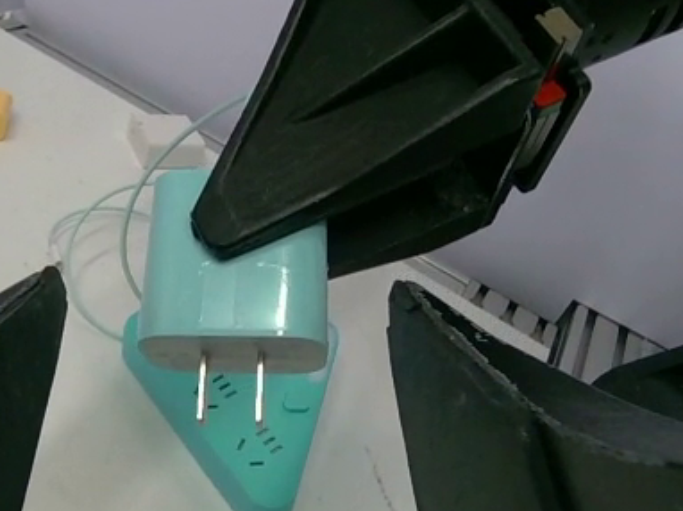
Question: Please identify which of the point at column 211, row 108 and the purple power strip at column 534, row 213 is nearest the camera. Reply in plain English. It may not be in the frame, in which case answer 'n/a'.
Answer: n/a

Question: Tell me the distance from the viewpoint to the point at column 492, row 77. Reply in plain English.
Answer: Estimated at 15.8 centimetres.

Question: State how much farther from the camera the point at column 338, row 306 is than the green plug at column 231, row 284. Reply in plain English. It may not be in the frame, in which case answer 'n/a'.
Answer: Roughly 41.1 centimetres farther from the camera.

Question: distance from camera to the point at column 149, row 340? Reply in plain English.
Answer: The point at column 149, row 340 sits about 14.9 centimetres away.

